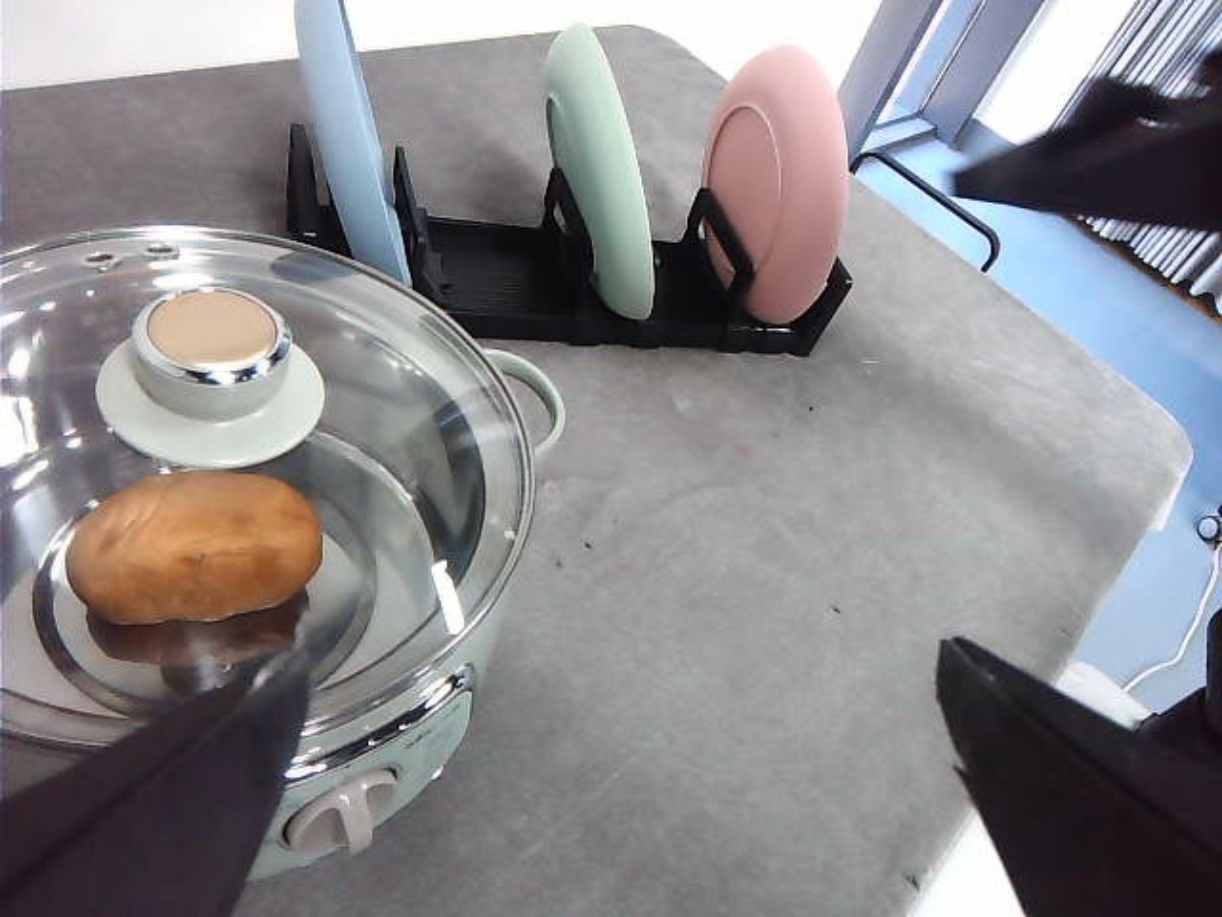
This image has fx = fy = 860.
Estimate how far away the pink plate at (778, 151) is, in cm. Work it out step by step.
Physical size ≈ 19.1 cm
Edges: (775, 48), (775, 321)
Size in the image = 321 - 48 = 273 px
Distance = focal length * physical size / size in the image = 860 * 19.1 / 273 = 60.2 cm
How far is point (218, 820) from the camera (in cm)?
9.6
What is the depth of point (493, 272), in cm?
66.4
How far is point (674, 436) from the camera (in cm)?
61.8
